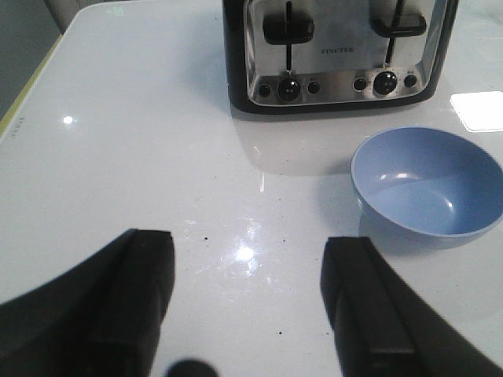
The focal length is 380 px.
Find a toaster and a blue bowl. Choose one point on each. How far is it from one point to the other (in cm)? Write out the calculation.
Toaster: at (301, 55), depth ~ 44.5 cm
Blue bowl: at (427, 184), depth ~ 40.6 cm
Difference in the image plane ~ 19.4 cm
Depth difference = 44.5 - 40.6 = 3.9 cm
Distance = sqrt(difference in the image plane**2 + depth difference**2) = sqrt(19.4**2 + 3.9**2) = 19.8 cm
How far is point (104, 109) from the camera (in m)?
0.552
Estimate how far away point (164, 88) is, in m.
0.579
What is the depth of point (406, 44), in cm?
43.6
